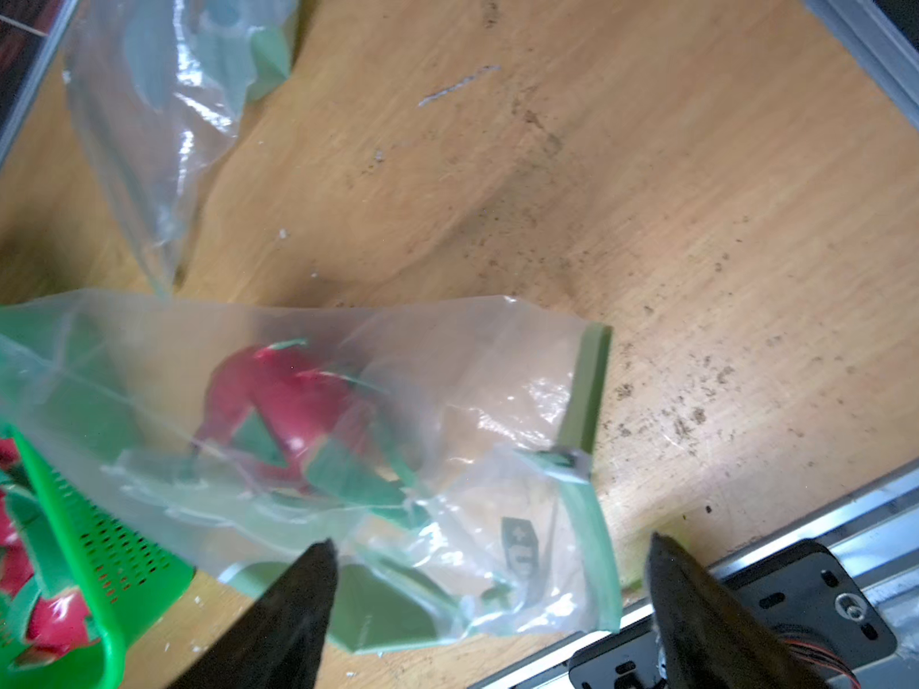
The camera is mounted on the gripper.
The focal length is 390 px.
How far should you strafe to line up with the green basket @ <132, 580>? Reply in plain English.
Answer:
Measured left/right from the fingertips, the green basket @ <132, 580> sits 0.321 metres left.
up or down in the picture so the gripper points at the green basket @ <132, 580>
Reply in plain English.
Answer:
In the wrist camera frame, the gripper points at the green basket @ <132, 580> by going down.
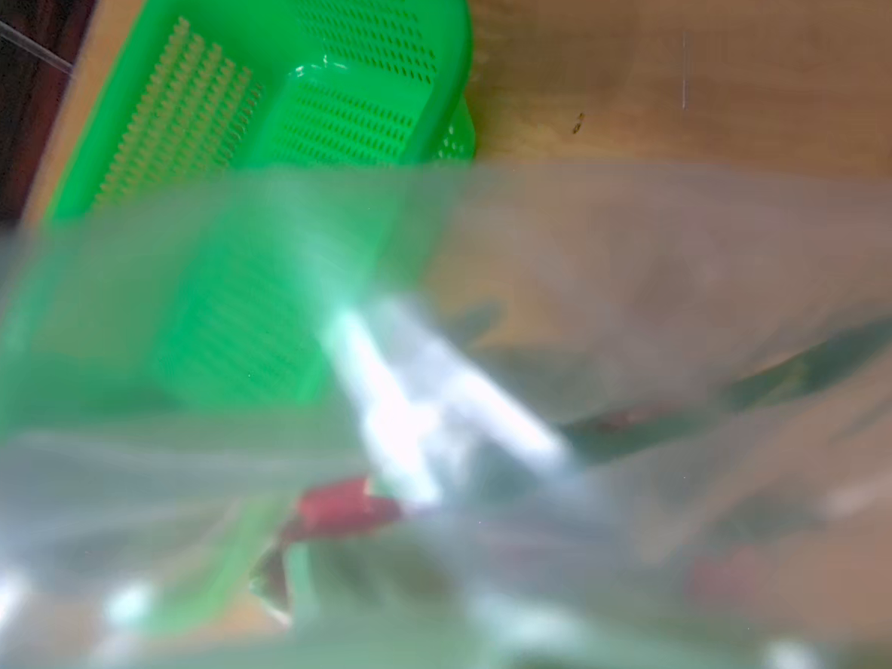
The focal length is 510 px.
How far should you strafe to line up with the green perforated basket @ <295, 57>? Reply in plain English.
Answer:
Measured left/right from the fingertips, the green perforated basket @ <295, 57> sits 0.170 metres left.
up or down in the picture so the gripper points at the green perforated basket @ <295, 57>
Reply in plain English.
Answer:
In the wrist camera frame, the gripper points at the green perforated basket @ <295, 57> by going up.
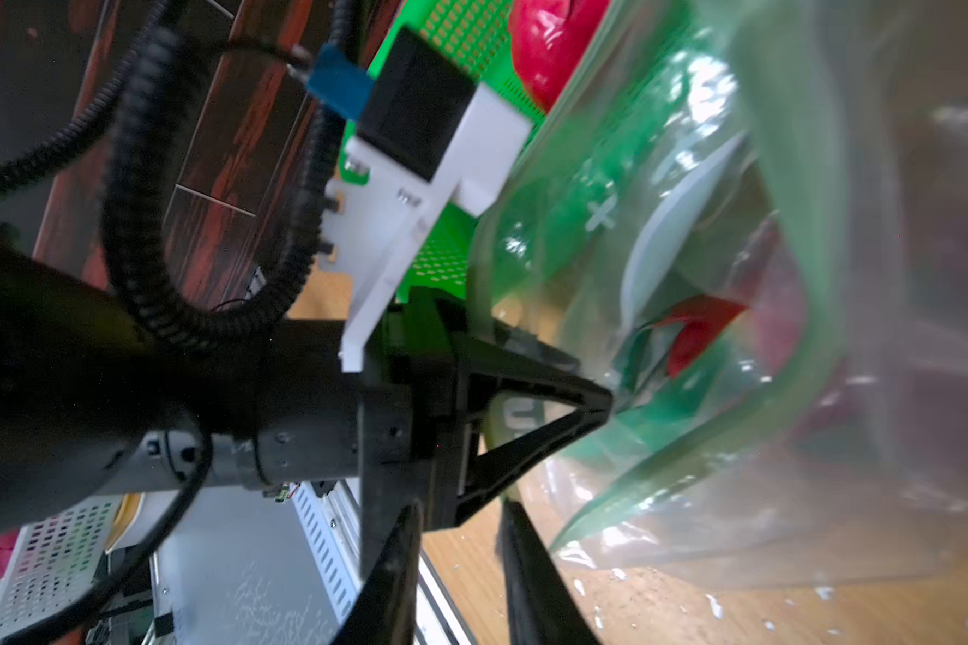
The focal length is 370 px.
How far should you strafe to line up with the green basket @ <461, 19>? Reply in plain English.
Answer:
Measured left/right from the fingertips, the green basket @ <461, 19> sits 0.005 metres right.
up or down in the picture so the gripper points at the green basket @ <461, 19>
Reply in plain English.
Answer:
In the wrist camera frame, the gripper points at the green basket @ <461, 19> by going up.
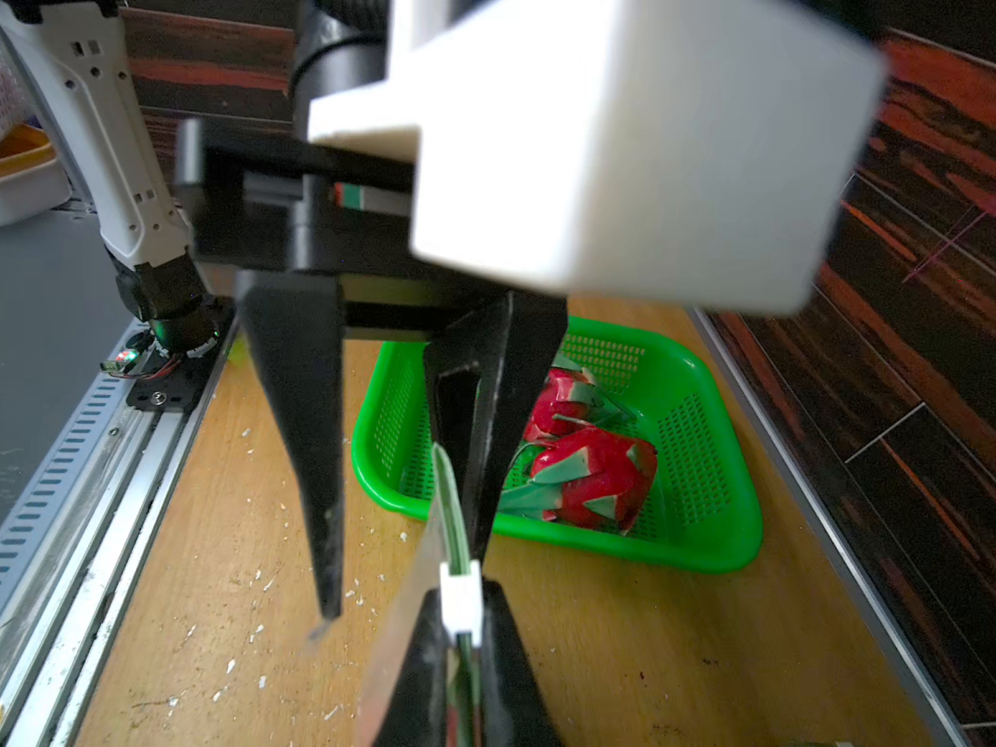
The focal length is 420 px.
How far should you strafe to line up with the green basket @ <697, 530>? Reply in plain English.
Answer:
Measured left/right from the fingertips, the green basket @ <697, 530> sits 0.242 metres right.
